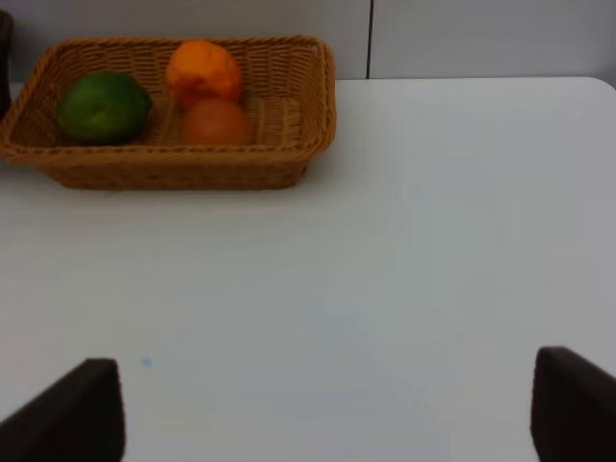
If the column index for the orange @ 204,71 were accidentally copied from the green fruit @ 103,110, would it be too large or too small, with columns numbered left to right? too small
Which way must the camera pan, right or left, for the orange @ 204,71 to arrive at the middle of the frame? left
